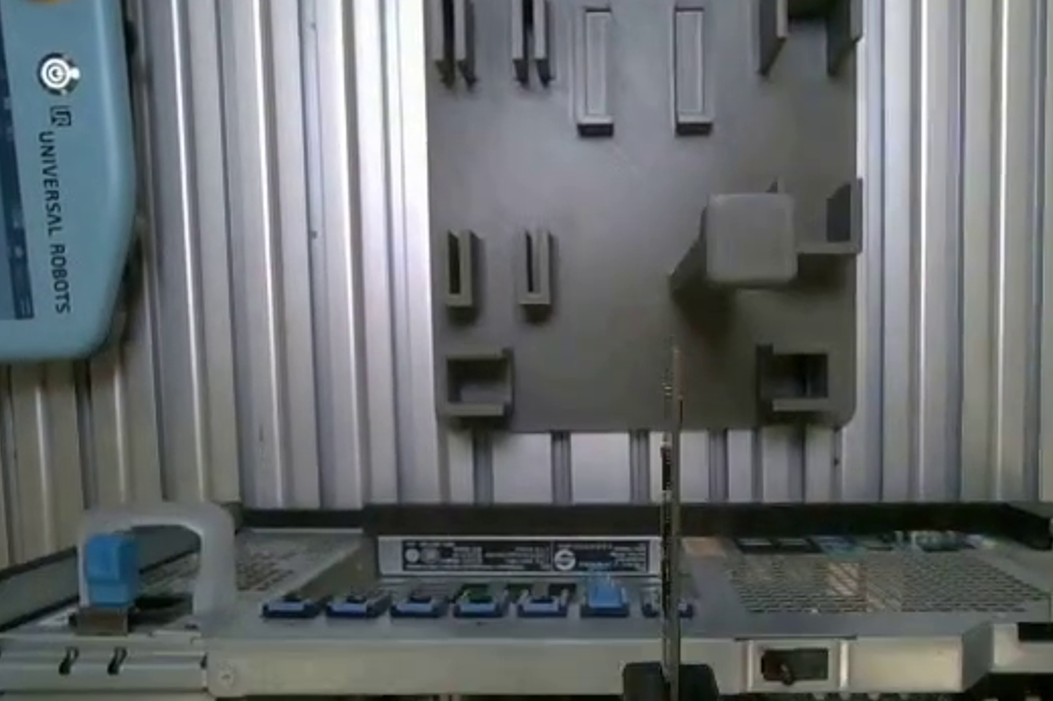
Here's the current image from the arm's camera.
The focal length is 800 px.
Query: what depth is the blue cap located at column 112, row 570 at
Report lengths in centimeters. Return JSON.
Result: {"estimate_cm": 23.7}
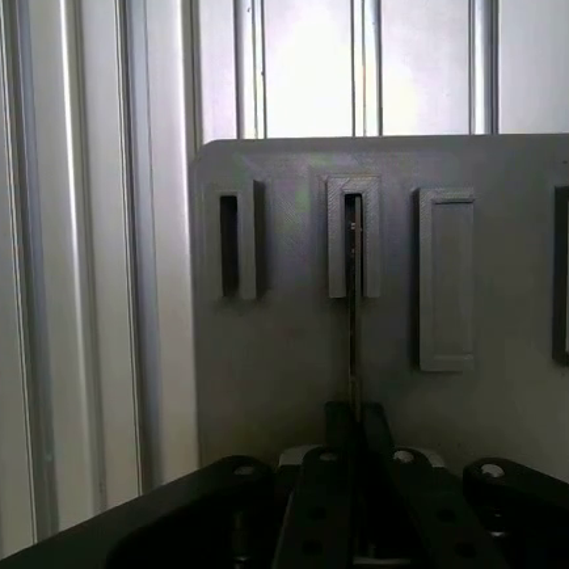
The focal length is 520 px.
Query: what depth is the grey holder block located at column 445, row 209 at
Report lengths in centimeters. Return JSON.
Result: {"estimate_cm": 15.9}
